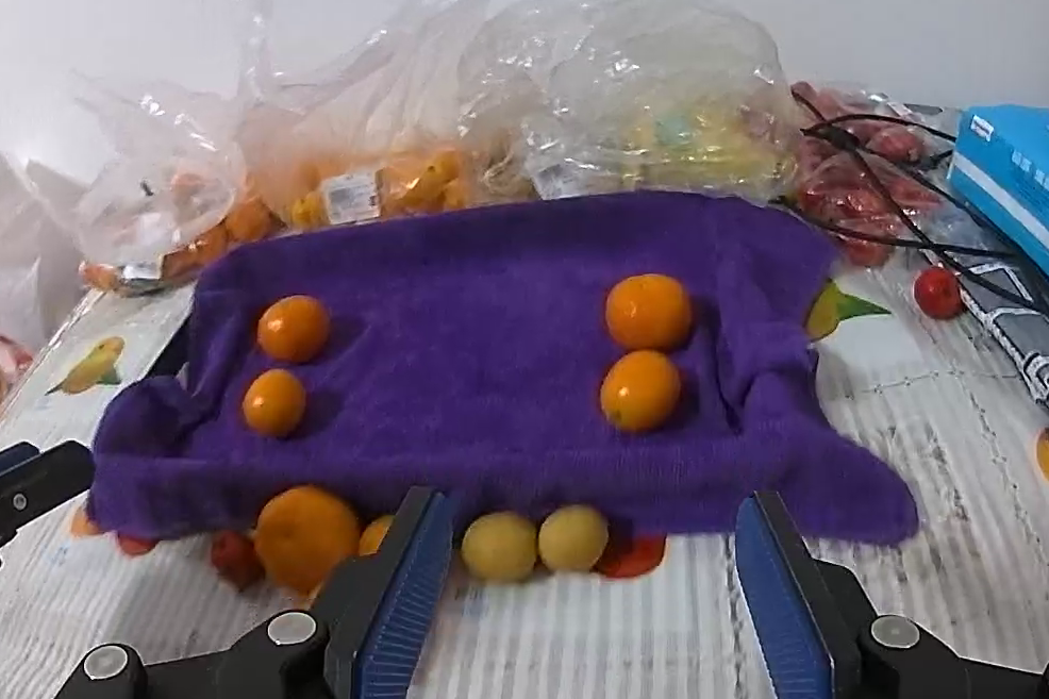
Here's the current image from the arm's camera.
Which has the lower depth value, the orange at pixel (x=643, y=387) or the purple towel? Tell me briefly.
The closer one is the orange.
Before the grasp: does the orange at pixel (x=643, y=387) fit within a 0.6 inches grip aperture?
nope
Please compute the straight-line distance between the orange at pixel (x=643, y=387) and the yellow-brown round fruit at pixel (x=501, y=546). Tell me briefly.
It's about 3.4 inches.
What's the camera depth reading for the yellow-brown round fruit at pixel (x=501, y=546)? Tell me briefly.
It's roughly 8.9 inches from the lens.
